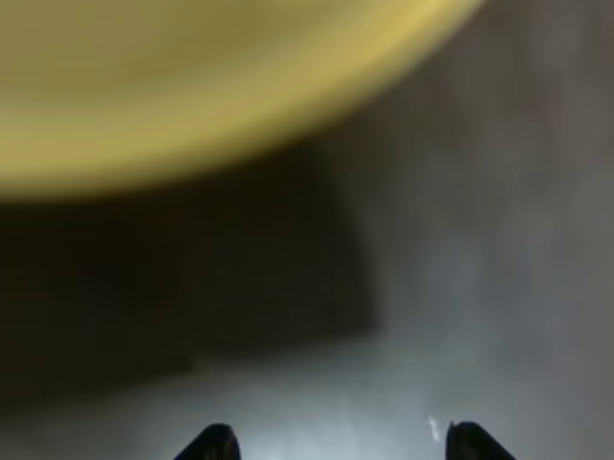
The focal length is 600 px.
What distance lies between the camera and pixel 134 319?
11.1 centimetres

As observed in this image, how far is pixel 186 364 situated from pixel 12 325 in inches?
1.22

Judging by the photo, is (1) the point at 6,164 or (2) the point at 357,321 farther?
(2) the point at 357,321

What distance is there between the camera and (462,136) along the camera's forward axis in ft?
0.38

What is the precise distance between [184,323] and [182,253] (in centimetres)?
1.3

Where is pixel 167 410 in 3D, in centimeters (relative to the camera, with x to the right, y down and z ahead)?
(-2.6, 3.4, 11.4)

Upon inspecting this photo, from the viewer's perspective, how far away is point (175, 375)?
0.373ft

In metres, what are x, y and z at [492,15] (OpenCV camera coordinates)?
(0.036, -0.041, 0.114)

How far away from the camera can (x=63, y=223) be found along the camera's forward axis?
0.11 metres

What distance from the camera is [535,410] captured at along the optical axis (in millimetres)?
127

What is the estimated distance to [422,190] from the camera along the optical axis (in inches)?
4.59

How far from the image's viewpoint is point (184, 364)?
114 mm

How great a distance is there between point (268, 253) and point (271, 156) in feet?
0.06

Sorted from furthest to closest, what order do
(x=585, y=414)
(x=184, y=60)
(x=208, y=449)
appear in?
(x=585, y=414) > (x=184, y=60) > (x=208, y=449)

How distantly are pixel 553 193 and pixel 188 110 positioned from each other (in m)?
0.07

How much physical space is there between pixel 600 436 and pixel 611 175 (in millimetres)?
59

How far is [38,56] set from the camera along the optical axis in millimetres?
102

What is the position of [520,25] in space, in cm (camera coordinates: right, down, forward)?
(4.1, -4.0, 11.5)

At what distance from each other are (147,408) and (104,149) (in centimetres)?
4.9

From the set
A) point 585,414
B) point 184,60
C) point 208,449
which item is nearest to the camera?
point 208,449

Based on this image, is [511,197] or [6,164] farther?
[511,197]

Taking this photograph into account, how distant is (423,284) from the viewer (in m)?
0.12

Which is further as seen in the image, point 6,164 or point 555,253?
point 555,253
